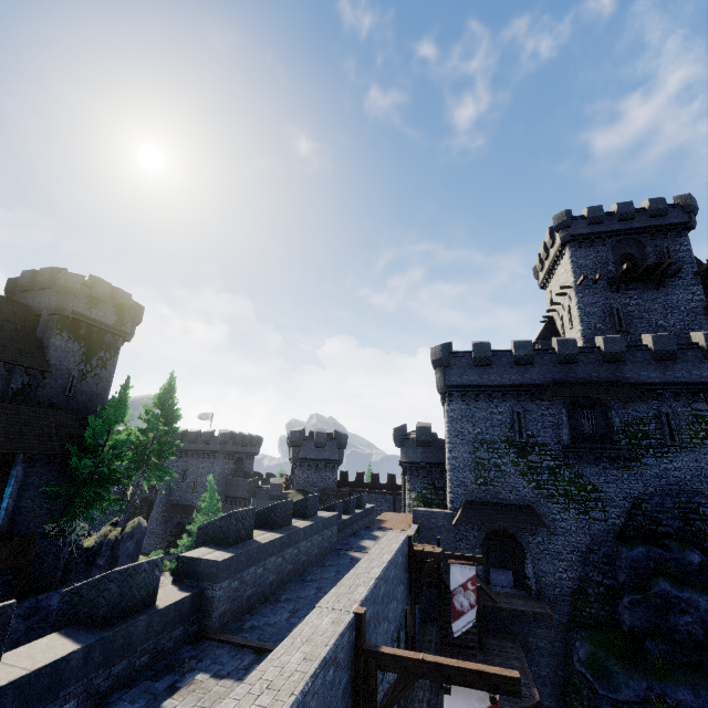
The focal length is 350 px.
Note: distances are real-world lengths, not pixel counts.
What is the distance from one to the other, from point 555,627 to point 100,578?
26.9 meters

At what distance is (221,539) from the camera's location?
10672 mm

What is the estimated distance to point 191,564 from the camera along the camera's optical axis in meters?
9.30

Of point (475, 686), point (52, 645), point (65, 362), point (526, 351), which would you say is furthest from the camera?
point (65, 362)

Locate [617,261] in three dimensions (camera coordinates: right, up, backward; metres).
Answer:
(24.94, 8.73, -33.47)

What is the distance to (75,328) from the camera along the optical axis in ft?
98.5

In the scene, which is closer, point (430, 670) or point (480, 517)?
point (430, 670)

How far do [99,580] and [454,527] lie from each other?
23.7 metres

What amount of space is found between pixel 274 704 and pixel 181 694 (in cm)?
311

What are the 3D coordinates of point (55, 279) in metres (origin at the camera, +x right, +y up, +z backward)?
(-24.88, 6.23, -29.55)

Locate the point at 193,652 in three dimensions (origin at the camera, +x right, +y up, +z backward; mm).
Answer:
(-3638, -6738, -8000)

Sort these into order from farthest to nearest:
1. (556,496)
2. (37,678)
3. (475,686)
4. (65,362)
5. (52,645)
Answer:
(65,362), (556,496), (475,686), (52,645), (37,678)

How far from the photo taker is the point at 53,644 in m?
6.11

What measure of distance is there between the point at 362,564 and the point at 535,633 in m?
19.2

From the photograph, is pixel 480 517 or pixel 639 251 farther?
pixel 639 251

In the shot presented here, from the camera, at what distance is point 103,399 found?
32156 millimetres

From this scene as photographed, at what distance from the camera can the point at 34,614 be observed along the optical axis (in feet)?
65.9

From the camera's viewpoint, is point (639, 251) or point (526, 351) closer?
point (526, 351)

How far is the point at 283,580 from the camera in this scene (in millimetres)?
12406

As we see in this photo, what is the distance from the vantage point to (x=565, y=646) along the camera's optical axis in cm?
2197

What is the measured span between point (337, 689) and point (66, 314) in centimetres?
3350

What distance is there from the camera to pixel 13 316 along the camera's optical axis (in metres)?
27.5

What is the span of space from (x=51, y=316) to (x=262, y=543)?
97.9 ft
